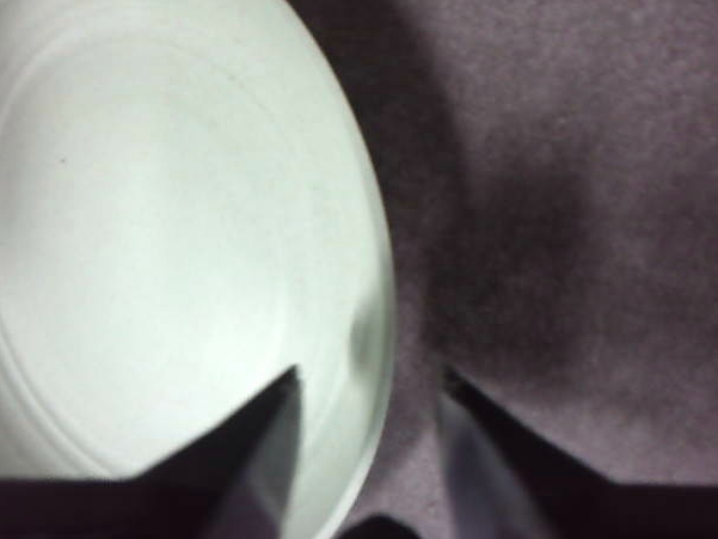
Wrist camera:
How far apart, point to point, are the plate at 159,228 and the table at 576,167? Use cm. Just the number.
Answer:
12.5
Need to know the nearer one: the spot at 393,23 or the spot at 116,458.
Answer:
spot at 393,23
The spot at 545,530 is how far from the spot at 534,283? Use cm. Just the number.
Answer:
6.9
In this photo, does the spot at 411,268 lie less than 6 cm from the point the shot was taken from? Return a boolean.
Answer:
False
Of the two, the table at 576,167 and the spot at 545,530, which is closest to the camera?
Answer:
spot at 545,530
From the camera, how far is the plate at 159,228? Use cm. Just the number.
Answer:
17.4
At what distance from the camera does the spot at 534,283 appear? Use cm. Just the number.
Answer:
13.1
